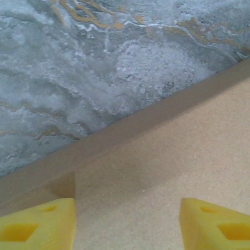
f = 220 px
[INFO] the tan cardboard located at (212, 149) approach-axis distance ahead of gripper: 3.2 cm
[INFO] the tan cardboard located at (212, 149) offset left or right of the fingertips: 4.5 cm to the right
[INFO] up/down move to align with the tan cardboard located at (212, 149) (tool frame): 1.0 cm up
